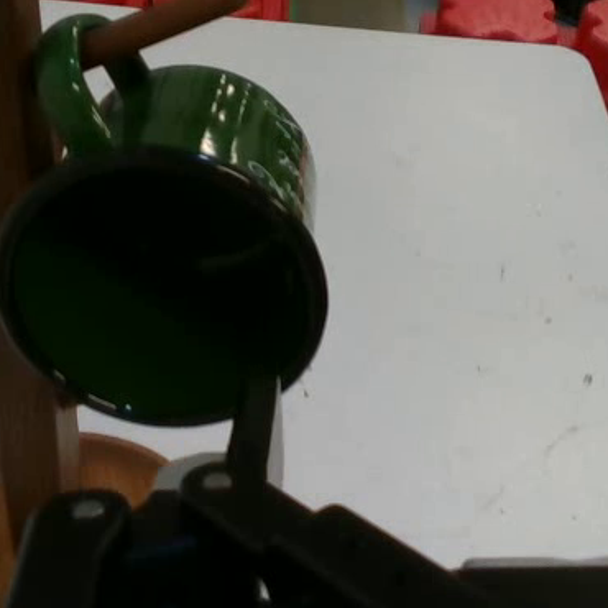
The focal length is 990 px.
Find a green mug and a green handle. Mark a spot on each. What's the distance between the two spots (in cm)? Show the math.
Green mug: at (160, 278), depth ≈ 33.1 cm
Green handle: at (69, 105), depth ≈ 25.1 cm
Offset in the image plane ≈ 4.9 cm
Depth offset = 33.1 - 25.1 = 8.0 cm
Total distance = √(offset in the image plane² + depth offset²) = √(4.9² + 8.0²) = 9.4 cm
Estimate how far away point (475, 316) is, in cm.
61.4
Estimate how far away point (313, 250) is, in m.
0.259
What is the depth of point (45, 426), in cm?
35.2
